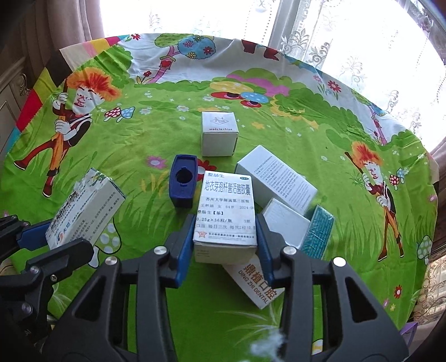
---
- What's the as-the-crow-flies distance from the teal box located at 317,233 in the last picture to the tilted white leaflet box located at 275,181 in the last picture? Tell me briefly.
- Looks like 70mm.
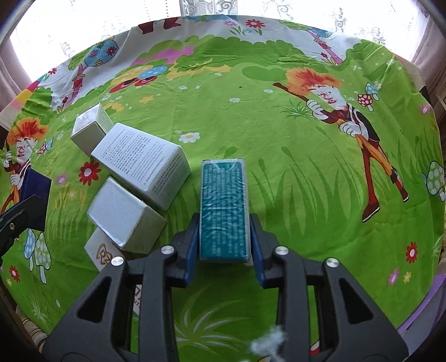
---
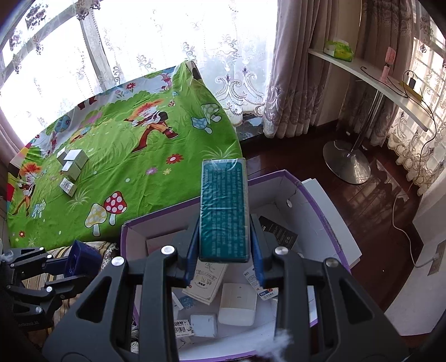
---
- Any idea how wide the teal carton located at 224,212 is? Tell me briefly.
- 30mm or so.
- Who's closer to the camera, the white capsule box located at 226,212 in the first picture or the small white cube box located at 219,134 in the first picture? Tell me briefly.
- The white capsule box.
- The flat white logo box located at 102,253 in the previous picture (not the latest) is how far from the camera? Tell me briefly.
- Depth: 98mm.
